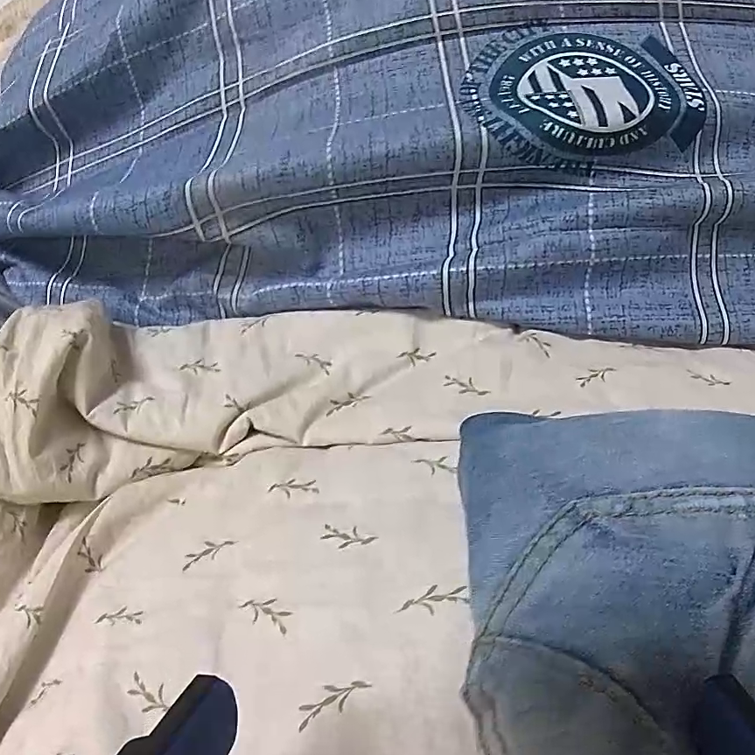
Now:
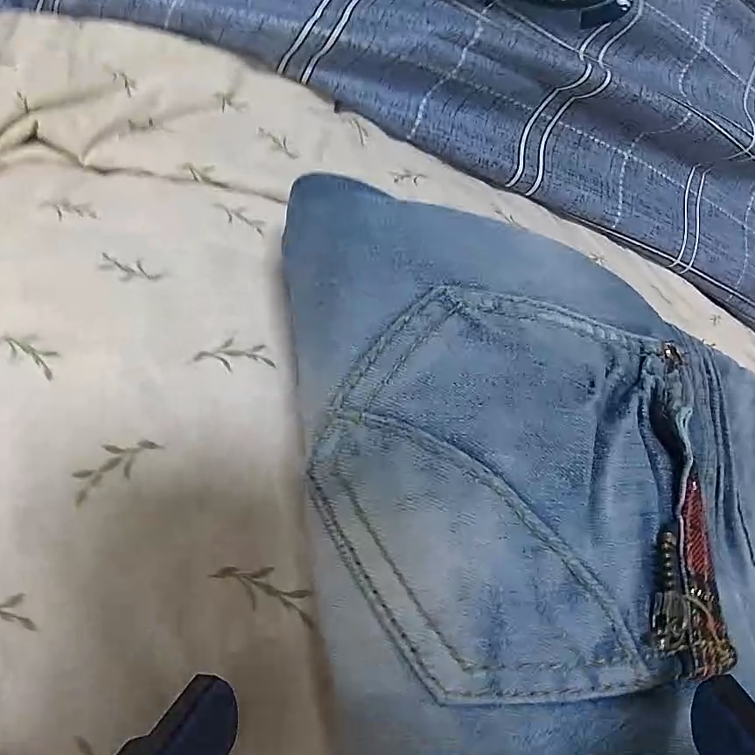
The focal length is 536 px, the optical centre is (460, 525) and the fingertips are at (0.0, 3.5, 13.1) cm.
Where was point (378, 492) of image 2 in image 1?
[506, 708]
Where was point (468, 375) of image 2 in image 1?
[590, 586]
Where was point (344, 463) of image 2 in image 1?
[486, 684]
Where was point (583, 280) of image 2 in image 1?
[737, 445]
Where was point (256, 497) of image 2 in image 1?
[447, 721]
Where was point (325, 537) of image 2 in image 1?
[477, 751]
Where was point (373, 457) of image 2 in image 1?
[503, 677]
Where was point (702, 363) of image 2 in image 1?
out of view
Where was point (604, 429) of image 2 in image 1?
[748, 622]
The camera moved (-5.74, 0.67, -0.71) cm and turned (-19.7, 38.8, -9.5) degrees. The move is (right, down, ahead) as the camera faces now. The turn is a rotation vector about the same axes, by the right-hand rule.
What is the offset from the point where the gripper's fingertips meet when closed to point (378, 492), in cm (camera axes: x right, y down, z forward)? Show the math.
In image 1: (506, 708)
Lens distortion: small
Corrected for the turn = (506, 708) rotated by (19.7, -38.8, 9.5) degrees = (85, 499)
Shift in x = 85 − 378 = -293 px
Pixels from centre = 85 − 460 = -375 px
Depth = (focal length × move right − pixels from centre × move ahead) / shift = (536 × (-5.74) − (-375) × (-0.71)) / (-293) = (-3076.64 − 266.25) / (-293) = -3342.89 / (-293) = 11.4 cm
Right of the camera = (x − centre x) × depth / focal length = (378 − 460) × 11.4 / 536 = -1.7 cm
Down from the camera = (y − centre y) × depth / focal length = (492 − 525) × 11.4 / 536 = -0.7 cm
From the fingertips = (right, down, depth) − fingertips = (-1.7, -0.7, 11.4) − (0.0, 3.5, 13.1) = (-1.7, -4.2, -1.7) cm
If I closed now, would that point be between the fingertips? no
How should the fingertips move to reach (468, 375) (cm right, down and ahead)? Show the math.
In image 1: (590, 586)
Lens distortion: small
Corrected for the turn = (590, 586) rotated by (19.7, -38.8, 9.5) degrees = (208, 379)
Shift in x = 208 − 468 = -260 px
Pixels from centre = 208 − 460 = -252 px
Depth = (focal length × move right − pixels from centre × move ahead) / shift = (536 × (-5.74) − (-252) × (-0.71)) / (-260) = (-3076.64 − 178.92) / (-260) = -3255.56 / (-260) = 12.5 cm
Right of the camera = (x − centre x) × depth / focal length = (468 − 460) × 12.5 / 536 = 0.2 cm
Down from the camera = (y − centre y) × depth / focal length = (375 − 525) × 12.5 / 536 = -3.5 cm
From the fingertips = (right, down, depth) − fingertips = (0.2, -3.5, 12.5) − (0.0, 3.5, 13.1) = (0.2, -7.0, -0.6) cm
If I closed now, would that point be between the fingertips? no
